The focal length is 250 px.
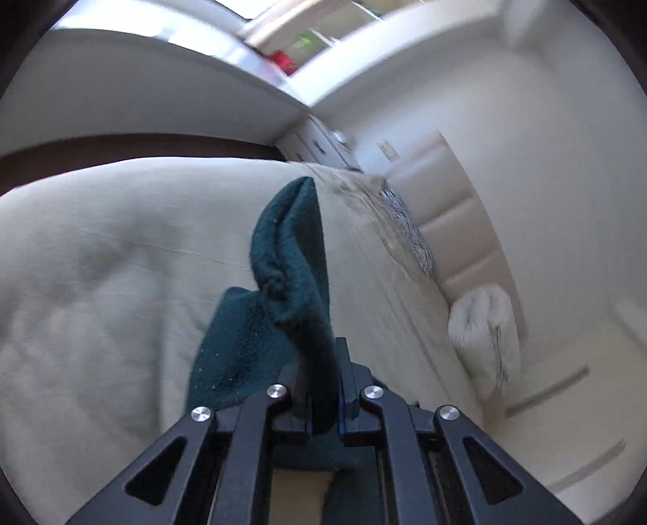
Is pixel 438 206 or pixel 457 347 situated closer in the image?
pixel 457 347

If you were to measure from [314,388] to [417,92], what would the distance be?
2.426 meters

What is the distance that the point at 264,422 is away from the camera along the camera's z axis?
2.42 inches

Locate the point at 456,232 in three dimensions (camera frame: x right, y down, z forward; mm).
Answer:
(1009, -344, 1666)

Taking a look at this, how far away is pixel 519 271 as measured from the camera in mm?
1673

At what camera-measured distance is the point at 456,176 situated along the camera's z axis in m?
1.586

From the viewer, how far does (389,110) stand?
68.77 inches

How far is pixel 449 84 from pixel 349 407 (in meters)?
2.526

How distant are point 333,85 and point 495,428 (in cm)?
327.5

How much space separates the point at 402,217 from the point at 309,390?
5.062 feet

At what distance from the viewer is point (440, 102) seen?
157.4 centimetres

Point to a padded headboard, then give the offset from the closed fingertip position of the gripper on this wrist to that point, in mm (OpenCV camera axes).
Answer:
(457, 226), offset (1018, -425, 1524)

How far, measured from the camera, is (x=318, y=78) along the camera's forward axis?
1456 mm

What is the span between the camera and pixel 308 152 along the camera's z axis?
162.7cm

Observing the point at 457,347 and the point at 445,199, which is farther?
the point at 445,199

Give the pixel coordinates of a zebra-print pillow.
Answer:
[408,230]

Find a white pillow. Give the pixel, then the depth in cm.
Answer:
(485,323), 123.0 cm

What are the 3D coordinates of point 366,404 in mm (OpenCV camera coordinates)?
(14, 41, 73)

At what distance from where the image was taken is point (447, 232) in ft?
5.535

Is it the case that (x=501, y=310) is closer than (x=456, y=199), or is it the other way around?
(x=501, y=310)

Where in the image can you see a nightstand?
(319,141)

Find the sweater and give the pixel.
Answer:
[291,262]
